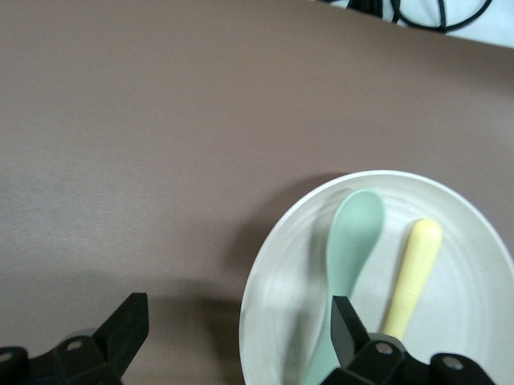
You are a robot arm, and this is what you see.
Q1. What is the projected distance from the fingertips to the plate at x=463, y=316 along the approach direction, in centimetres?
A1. The axial distance from the jaws to the plate at x=463, y=316 is 6.2cm.

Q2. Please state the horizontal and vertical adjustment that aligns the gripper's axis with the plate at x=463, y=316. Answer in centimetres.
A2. To center the plate at x=463, y=316 on the tool axis, the gripper moves 16.1cm to the right and 3.3cm down.

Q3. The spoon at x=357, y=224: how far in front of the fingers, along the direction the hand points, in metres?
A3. Looking down the gripper's axis, the fingertips are behind the spoon at x=357, y=224 by 0.056m.

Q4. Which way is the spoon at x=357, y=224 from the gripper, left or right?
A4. From the hand's current position, the spoon at x=357, y=224 is to the right.

